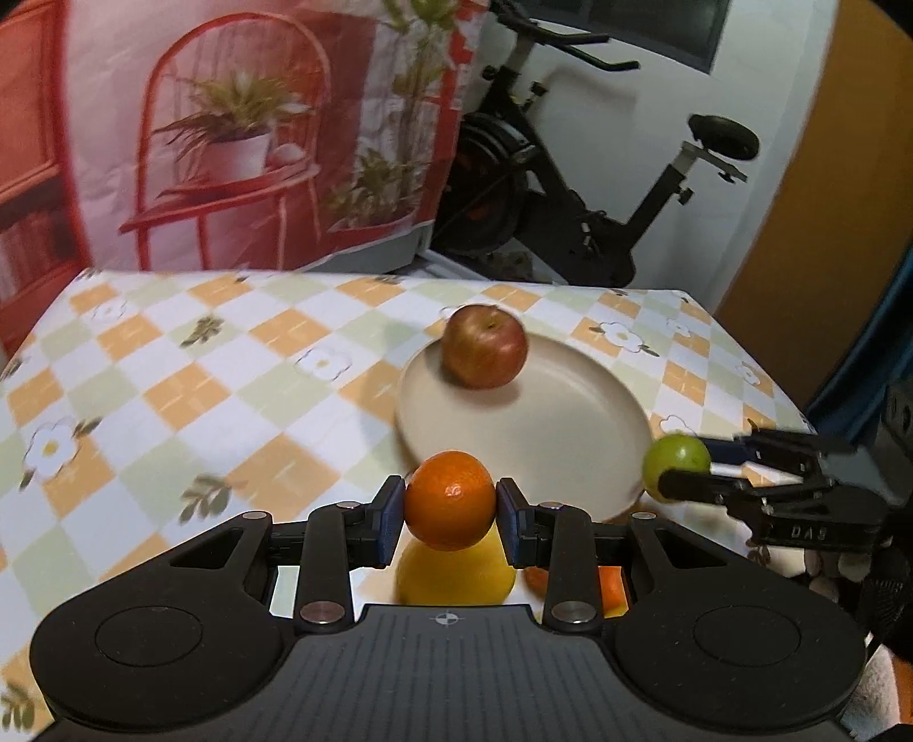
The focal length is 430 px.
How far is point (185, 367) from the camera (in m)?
0.30
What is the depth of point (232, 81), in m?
0.53
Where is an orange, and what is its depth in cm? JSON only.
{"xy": [451, 490], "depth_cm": 14.2}
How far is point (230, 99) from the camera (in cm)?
55.4
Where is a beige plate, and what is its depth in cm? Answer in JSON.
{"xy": [565, 428], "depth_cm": 32.8}
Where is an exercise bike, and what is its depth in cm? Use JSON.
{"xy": [489, 204], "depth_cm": 129.5}
